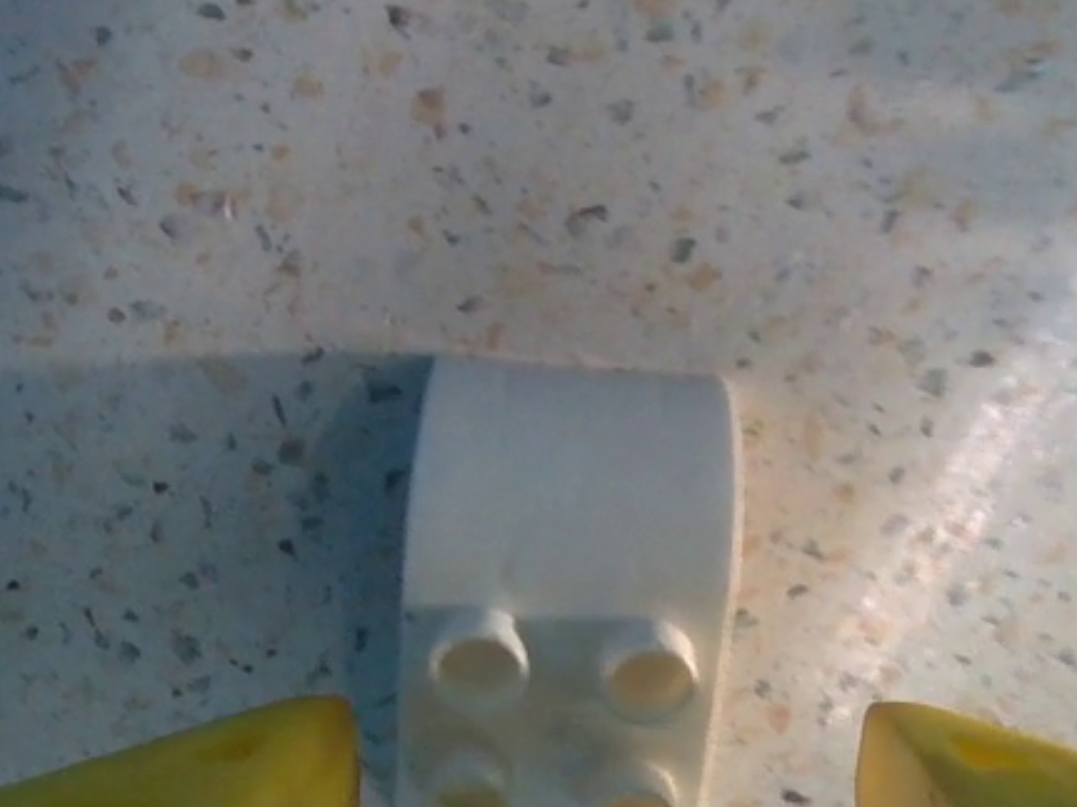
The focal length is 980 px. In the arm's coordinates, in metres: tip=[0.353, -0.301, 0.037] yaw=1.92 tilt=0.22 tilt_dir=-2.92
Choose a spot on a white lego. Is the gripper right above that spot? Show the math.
White lego: pixel (573, 498)
Spot straight below the gripper: (604, 737)
Error right in the image ≈ -0.002 m
Error up in the image ≈ 0.023 m
Image right, in the arm's axes = (cos(yaw), sin(yaw)) = (cos(1.92), sin(1.92)) = (-0.342, 0.940)
Image up, in the arm's axes = (-sin(yaw), cos(yaw)) = (-0.940, -0.342)
Move = error right × image right + error up × image up = -0.002 × (-0.342, 0.940) + 0.023 × (-0.940, -0.342) = (-0.021, -0.010) m
New position = tip + move = (0.353, -0.301) + (-0.021, -0.010) = (0.332, -0.311) m
Distance to move = √((-0.021)² + (-0.010)²) = 0.023 m
Lined up (within 0.02 m)? 0.023 ≥ 0.02, so no
